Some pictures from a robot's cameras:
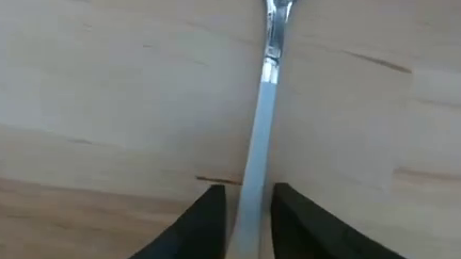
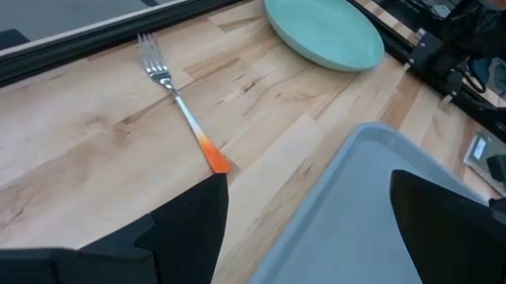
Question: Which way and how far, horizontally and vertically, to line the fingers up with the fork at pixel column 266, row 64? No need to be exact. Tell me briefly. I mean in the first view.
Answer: Roughly 5 millimeters to the right and 40 millimeters up.

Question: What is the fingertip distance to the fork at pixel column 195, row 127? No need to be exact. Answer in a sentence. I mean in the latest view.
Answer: It's 289 millimeters.

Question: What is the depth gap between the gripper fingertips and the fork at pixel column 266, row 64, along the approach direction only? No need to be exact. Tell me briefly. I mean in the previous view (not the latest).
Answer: 12 millimeters ahead.

